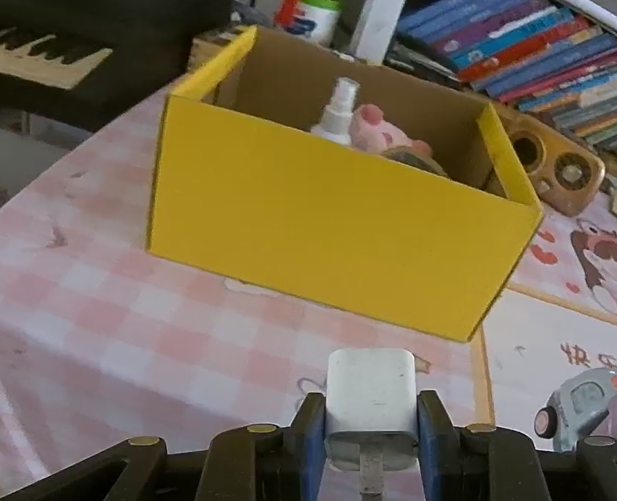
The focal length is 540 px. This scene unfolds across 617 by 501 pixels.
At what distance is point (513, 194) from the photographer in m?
0.353

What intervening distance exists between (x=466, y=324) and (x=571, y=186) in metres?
0.346

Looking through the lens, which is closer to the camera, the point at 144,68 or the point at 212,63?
the point at 212,63

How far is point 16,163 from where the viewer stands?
1.046 m

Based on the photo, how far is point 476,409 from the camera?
1.077 ft

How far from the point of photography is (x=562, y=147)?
601mm

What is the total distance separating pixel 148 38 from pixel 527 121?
1.579 feet

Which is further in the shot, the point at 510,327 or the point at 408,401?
the point at 510,327

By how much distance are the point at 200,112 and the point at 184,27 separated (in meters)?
0.416

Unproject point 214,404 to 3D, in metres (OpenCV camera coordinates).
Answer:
(-0.052, 0.083, 0.284)

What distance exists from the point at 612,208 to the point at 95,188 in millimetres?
693

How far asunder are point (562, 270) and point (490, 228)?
0.803 feet

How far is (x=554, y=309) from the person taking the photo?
0.448 m

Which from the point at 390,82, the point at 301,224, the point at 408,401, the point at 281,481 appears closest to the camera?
the point at 281,481

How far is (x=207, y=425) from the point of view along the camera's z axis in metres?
0.282

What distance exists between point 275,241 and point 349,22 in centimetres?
74.6

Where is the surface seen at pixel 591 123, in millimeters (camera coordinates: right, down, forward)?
(464, -219, 796)

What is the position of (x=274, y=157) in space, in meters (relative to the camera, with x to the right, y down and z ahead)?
(-0.020, -0.054, 0.313)

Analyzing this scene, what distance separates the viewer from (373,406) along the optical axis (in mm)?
127

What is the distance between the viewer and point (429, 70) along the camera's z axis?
0.776 metres

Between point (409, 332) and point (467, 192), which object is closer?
point (467, 192)

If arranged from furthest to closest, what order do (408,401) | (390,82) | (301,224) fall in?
(390,82)
(301,224)
(408,401)

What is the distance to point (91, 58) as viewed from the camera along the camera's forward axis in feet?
1.880
